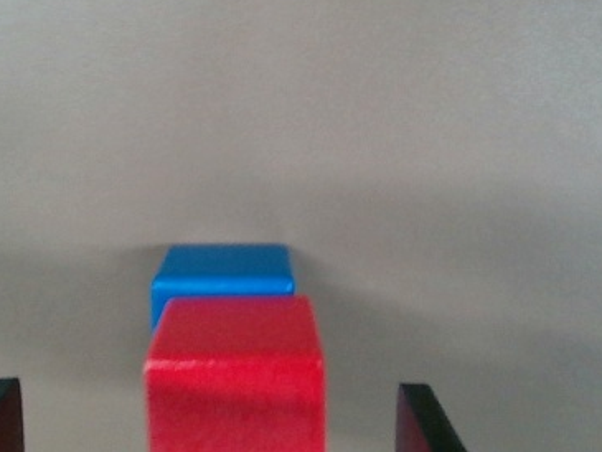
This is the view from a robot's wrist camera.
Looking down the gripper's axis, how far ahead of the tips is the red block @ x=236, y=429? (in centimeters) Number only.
0.8
